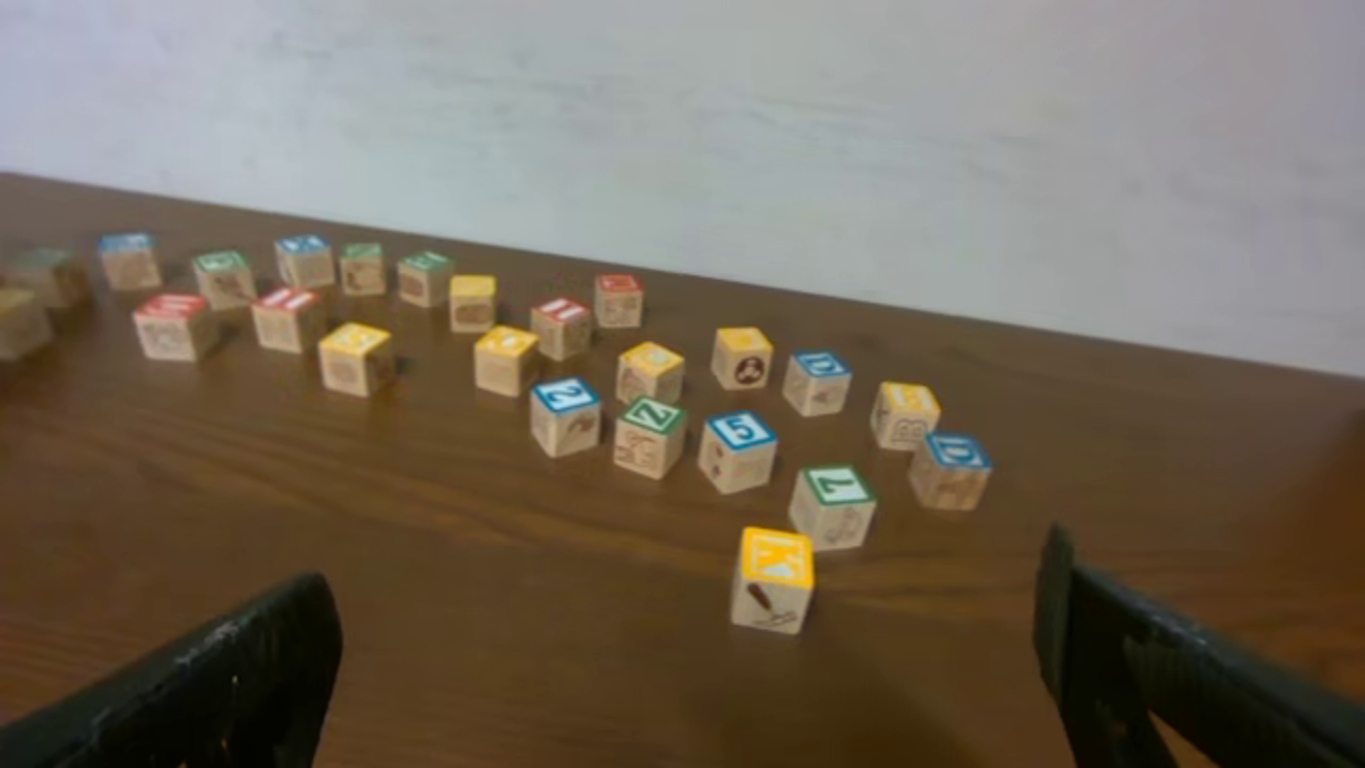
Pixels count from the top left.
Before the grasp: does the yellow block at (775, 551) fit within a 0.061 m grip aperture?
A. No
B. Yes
B
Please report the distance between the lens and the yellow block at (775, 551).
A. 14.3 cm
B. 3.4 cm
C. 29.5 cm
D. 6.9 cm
C
